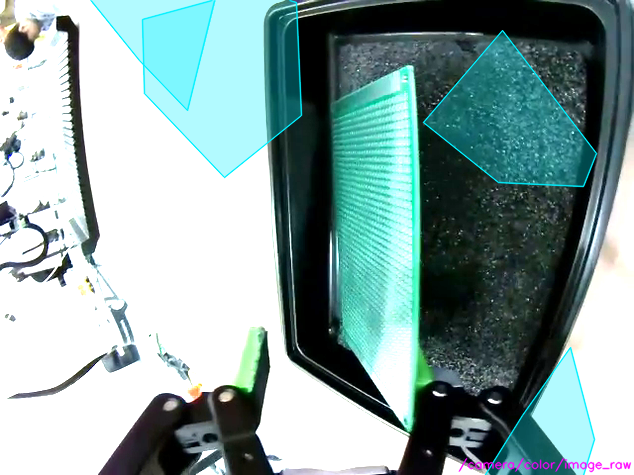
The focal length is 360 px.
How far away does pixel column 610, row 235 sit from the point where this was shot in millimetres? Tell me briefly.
About 94 millimetres from the camera.
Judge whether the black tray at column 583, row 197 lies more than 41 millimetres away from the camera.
yes
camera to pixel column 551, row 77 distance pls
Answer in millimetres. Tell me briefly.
About 88 millimetres.
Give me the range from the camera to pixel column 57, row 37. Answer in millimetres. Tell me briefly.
About 459 millimetres.
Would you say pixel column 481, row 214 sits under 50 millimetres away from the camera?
no
